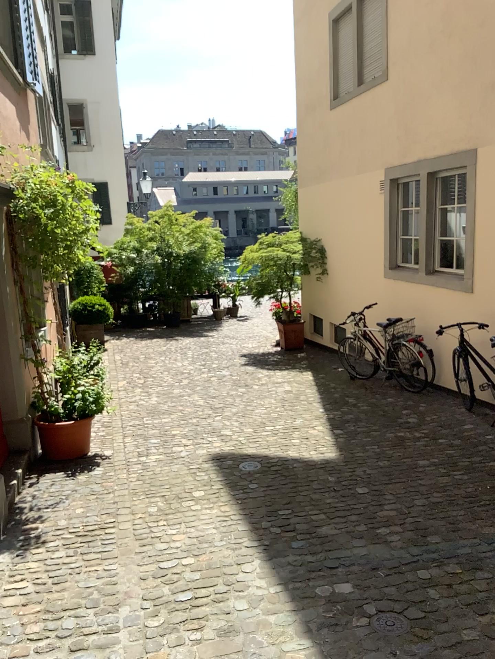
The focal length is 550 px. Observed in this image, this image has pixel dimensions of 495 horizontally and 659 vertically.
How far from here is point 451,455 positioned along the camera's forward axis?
4641mm

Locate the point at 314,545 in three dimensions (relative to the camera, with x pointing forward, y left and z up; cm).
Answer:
(334, -40, -132)

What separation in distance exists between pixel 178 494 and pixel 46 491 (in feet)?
3.39

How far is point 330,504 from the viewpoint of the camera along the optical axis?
3.87 m

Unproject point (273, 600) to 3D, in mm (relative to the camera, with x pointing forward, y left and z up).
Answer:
(2834, -127, -1402)

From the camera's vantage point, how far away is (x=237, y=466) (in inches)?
180

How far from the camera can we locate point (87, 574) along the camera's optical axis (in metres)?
3.13

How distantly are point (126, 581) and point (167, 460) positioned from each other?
1658 millimetres

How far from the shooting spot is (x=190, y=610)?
278 cm

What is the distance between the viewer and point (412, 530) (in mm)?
3477

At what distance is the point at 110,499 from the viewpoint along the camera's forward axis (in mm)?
4031

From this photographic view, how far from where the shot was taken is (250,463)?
15.2 ft

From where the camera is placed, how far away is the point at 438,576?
9.71 ft

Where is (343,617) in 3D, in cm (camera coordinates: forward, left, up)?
(267, -46, -141)
